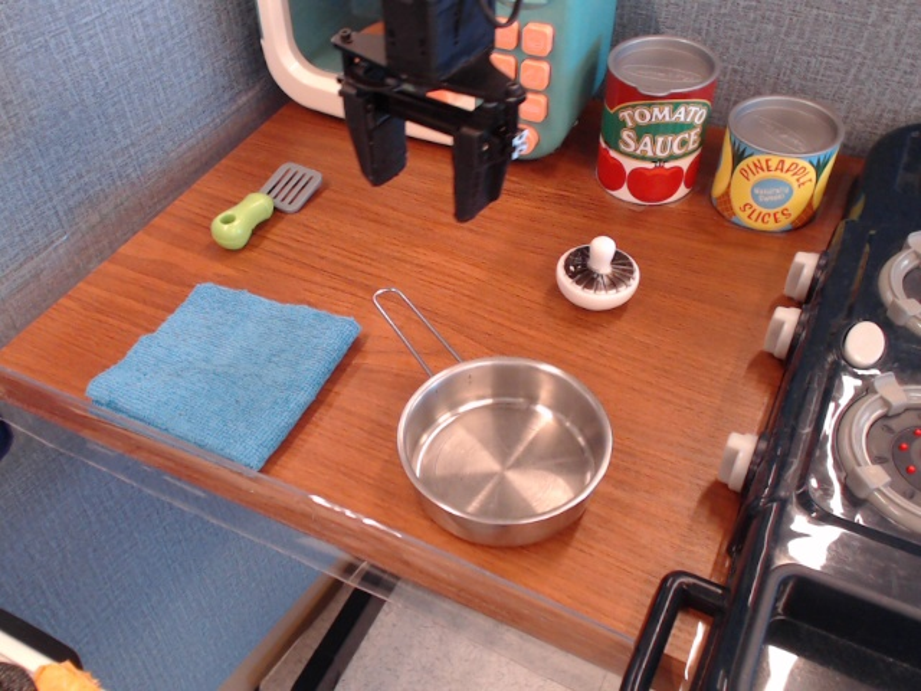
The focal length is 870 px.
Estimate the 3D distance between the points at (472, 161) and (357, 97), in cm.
6.6
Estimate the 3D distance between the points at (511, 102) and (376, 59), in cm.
6.9
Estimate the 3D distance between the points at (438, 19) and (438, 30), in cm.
0.5
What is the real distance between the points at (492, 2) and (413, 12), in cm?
4.4
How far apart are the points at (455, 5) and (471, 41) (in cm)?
2.2
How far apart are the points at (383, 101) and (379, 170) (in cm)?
3.7
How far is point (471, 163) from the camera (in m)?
0.380
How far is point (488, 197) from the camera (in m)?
0.411
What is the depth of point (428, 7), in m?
0.350
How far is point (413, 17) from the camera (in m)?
0.357
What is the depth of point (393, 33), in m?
0.369
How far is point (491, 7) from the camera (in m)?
0.382
